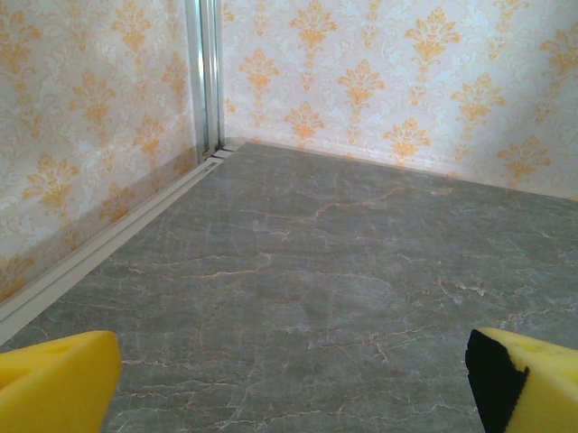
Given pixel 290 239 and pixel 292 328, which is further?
pixel 290 239

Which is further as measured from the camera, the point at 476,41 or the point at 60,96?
the point at 476,41

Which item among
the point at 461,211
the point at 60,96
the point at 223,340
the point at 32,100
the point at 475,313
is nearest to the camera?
the point at 223,340

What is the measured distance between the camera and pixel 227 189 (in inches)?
15.72

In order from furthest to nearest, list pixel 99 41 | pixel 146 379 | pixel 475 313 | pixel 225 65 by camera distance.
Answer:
pixel 225 65, pixel 99 41, pixel 475 313, pixel 146 379

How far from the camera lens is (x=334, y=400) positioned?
0.655 ft

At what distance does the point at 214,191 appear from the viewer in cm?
39.6

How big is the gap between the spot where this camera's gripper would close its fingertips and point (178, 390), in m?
0.138

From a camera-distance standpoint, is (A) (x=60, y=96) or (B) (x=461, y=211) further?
(B) (x=461, y=211)

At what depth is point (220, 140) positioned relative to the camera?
556mm

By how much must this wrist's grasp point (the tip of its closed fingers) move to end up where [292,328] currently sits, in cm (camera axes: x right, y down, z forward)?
(0.4, 4.1, 14.8)

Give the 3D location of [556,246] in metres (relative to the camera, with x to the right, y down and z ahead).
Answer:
(0.262, 0.028, 0.339)

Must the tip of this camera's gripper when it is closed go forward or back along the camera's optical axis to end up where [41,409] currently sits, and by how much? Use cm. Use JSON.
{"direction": "back", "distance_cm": 2.5}

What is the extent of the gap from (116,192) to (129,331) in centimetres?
22.8

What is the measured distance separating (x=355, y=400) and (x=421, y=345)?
0.065 m

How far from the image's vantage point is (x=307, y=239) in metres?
0.329

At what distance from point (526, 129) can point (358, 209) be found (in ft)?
0.764

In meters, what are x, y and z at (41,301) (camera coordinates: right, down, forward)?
(-0.174, 0.061, 0.252)

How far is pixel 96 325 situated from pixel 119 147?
0.234 m

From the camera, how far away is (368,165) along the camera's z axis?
18.86 inches

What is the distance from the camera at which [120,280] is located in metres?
0.270

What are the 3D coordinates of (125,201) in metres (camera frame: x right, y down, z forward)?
(-0.193, -0.019, 0.431)

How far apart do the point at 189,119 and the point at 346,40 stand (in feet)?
0.792

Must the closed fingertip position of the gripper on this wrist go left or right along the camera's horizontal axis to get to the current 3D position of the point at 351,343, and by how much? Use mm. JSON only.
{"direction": "right", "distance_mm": 43}

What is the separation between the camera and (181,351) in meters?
0.221

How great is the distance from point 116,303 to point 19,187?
0.487ft

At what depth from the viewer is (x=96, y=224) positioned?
0.394 m
